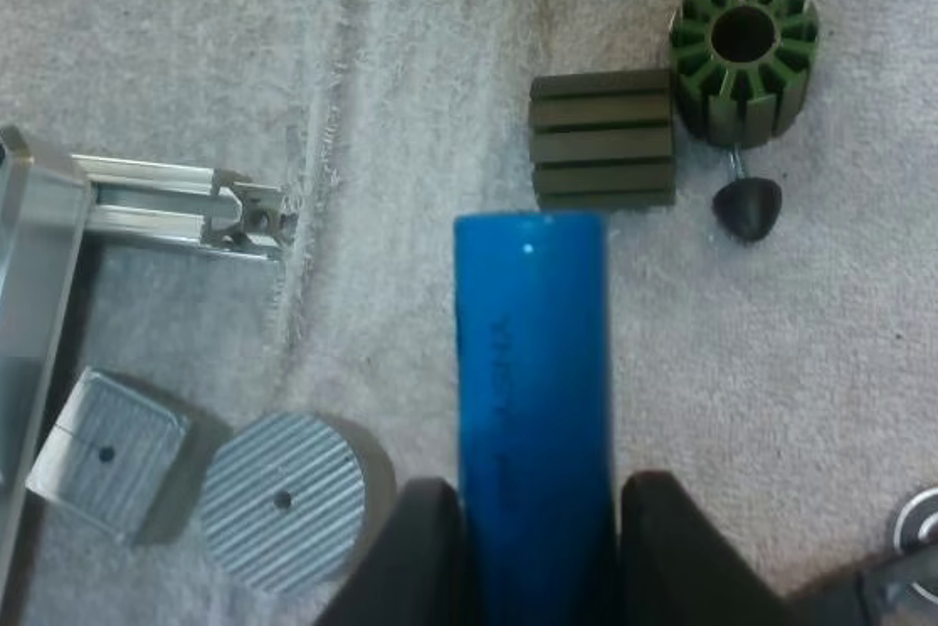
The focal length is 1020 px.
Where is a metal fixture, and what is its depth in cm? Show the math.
Location: (742, 32)
Edges: (671, 58), (812, 58)
Size in pixels = 812 - 671 = 141 px
True size ~ 3.7 cm
Depth = focal length * true size / size in pixels = 1020 * 3.7 / 141 = 26.8 cm
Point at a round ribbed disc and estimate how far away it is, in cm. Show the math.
Location: (283, 500)
Edges: (283, 414), (283, 593)
Size in pixels = 593 - 414 = 179 px
True size ~ 4.8 cm
Depth = focal length * true size / size in pixels = 1020 * 4.8 / 179 = 27.4 cm
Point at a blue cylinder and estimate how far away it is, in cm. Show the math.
Location: (537, 423)
Edges: (462, 421), (611, 417)
Size in pixels = sqrt((611 - 462)**2 + (421 - 417)**2) = 149 px
True size ~ 1.4 cm
Depth = focal length * true size / size in pixels = 1020 * 1.4 / 149 = 9.6 cm
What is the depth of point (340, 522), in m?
0.28
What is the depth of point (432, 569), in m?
0.08
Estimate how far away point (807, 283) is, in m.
0.30
